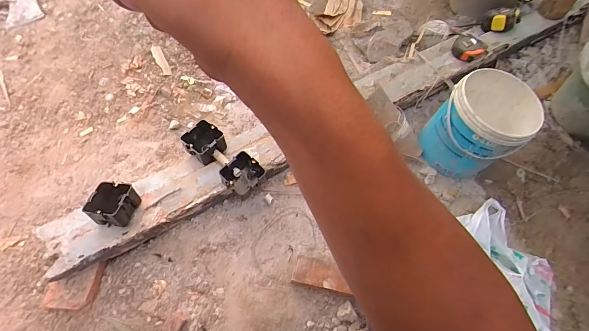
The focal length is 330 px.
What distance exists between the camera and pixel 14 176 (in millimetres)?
758

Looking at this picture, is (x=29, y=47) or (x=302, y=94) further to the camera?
(x=29, y=47)

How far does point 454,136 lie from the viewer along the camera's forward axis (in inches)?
27.15

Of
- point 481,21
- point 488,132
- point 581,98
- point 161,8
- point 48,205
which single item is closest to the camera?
point 161,8

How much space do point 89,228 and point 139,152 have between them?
0.221 metres

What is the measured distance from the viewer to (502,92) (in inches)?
29.68

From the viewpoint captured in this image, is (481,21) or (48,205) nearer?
(48,205)

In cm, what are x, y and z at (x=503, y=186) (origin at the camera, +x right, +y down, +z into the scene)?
(51.3, 5.1, 80.6)

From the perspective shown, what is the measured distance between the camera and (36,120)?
84.2 cm

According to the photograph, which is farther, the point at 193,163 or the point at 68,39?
the point at 68,39

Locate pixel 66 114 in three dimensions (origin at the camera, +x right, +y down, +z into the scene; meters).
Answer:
(-0.586, -0.130, 0.845)

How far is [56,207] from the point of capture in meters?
0.710

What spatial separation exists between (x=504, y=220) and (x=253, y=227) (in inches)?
22.16

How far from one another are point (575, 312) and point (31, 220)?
1144 millimetres

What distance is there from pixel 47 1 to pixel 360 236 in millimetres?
1341

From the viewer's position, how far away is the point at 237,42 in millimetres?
112

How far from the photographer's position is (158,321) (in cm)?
61.6

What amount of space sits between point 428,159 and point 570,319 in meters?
0.419

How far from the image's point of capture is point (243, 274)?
0.641 metres

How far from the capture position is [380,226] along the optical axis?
151 mm

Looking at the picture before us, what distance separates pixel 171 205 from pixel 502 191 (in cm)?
75.6

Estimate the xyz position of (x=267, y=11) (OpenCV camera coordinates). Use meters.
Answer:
(-0.009, -0.053, 0.112)

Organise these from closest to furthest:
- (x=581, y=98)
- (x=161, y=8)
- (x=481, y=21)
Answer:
(x=161, y=8) → (x=581, y=98) → (x=481, y=21)
